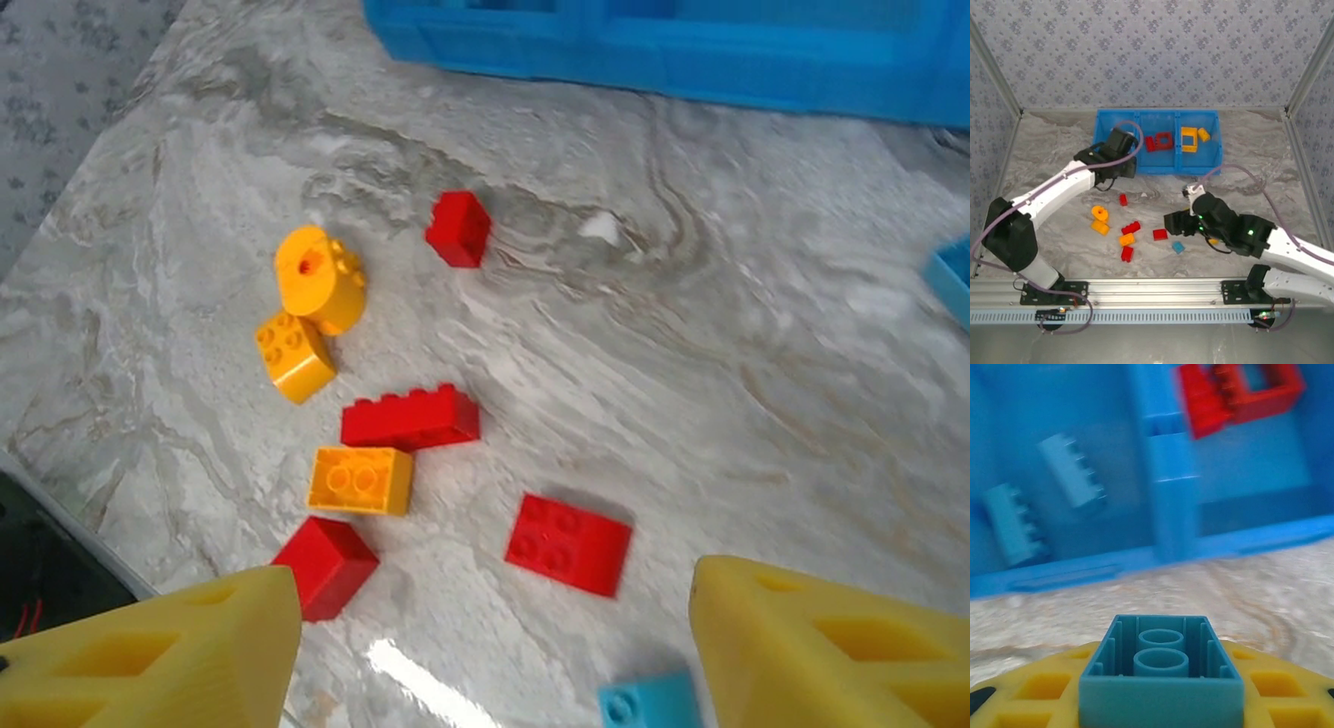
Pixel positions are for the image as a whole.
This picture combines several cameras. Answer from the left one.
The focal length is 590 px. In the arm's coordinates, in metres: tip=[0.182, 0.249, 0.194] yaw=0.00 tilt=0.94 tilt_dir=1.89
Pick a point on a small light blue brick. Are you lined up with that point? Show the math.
Small light blue brick: at (651, 705)
Where the gripper would land if lowered vertically: (662, 614)
Error right in the picture ≈ -0.004 m
Error up in the picture ≈ -0.031 m
Picture right, in the arm's axes = (cos(yaw), sin(yaw)) = (cos(0.00), sin(0.00)) = (1.000, 0.000)
Picture up, in the arm's axes = (-sin(yaw), cos(yaw)) = (0.000, 1.000)
Move = error right × picture right + error up × picture up = -0.004 × (1.000, 0.000) + (-0.031) × (0.000, 1.000) = (-0.004, -0.031) m
Goal = tip + move = (0.182, 0.249) + (-0.004, -0.031) = (0.178, 0.218) m
Distance to move = √((-0.004)² + (-0.031)²) = 0.031 m
Lined up (within 0.02 m)? 0.031 ≥ 0.02, so no
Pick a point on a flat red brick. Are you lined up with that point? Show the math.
Flat red brick: at (569, 541)
Where the gripper would land if lowered vertically: (662, 614)
Error right in the picture ≈ -0.032 m
Error up in the picture ≈ 0.029 m
Picture right, in the arm's axes = (cos(yaw), sin(yaw)) = (cos(0.00), sin(0.00)) = (1.000, 0.000)
Picture up, in the arm's axes = (-sin(yaw), cos(yaw)) = (0.000, 1.000)
Move = error right × picture right + error up × picture up = -0.032 × (1.000, 0.000) + 0.029 × (0.000, 1.000) = (-0.032, 0.029) m
Goal = tip + move = (0.182, 0.249) + (-0.032, 0.029) = (0.150, 0.278) m
Distance to move = √((-0.032)² + 0.029²) = 0.043 m
Lined up (within 0.02 m)? 0.043 ≥ 0.02, so no
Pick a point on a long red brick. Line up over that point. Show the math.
Long red brick: at (409, 418)
Where the gripper would land if lowered vertically: (662, 614)
Error right in the picture ≈ -0.101 m
Error up in the picture ≈ 0.090 m
Picture right, in the arm's axes = (cos(yaw), sin(yaw)) = (cos(0.00), sin(0.00)) = (1.000, 0.000)
Picture up, in the arm's axes = (-sin(yaw), cos(yaw)) = (0.000, 1.000)
Move = error right × picture right + error up × picture up = -0.101 × (1.000, 0.000) + 0.090 × (0.000, 1.000) = (-0.101, 0.090) m
Goal = tip + move = (0.182, 0.249) + (-0.101, 0.090) = (0.081, 0.339) m
Distance to move = √((-0.101)² + 0.090²) = 0.135 m
Lined up to begin with (within 0.02 m)? 0.135 ≥ 0.02, so no
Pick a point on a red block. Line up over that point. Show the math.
Red block: at (326, 565)
Where the gripper would land if lowered vertically: (662, 614)
Error right in the picture ≈ -0.144 m
Error up in the picture ≈ 0.025 m
Picture right, in the arm's axes = (cos(yaw), sin(yaw)) = (cos(0.00), sin(0.00)) = (1.000, 0.000)
Picture up, in the arm's axes = (-sin(yaw), cos(yaw)) = (0.000, 1.000)
Move = error right × picture right + error up × picture up = -0.144 × (1.000, 0.000) + 0.025 × (0.000, 1.000) = (-0.144, 0.025) m
Goal = tip + move = (0.182, 0.249) + (-0.144, 0.025) = (0.038, 0.274) m
Distance to move = √((-0.144)² + 0.025²) = 0.146 m
Lined up to begin with (within 0.02 m)? 0.146 ≥ 0.02, so no
